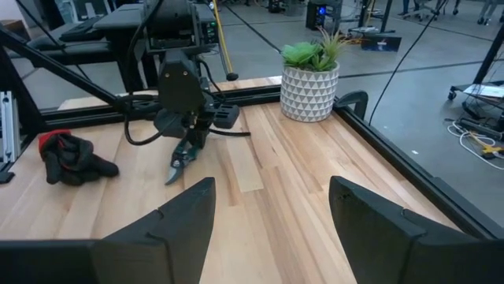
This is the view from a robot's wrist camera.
### Approach-axis distance from fingertips to the shears @ [177, 161], please. Answer in inches.
13.7

### Would a move to the left bring the gripper in line with the shears @ [177, 161]?
Yep

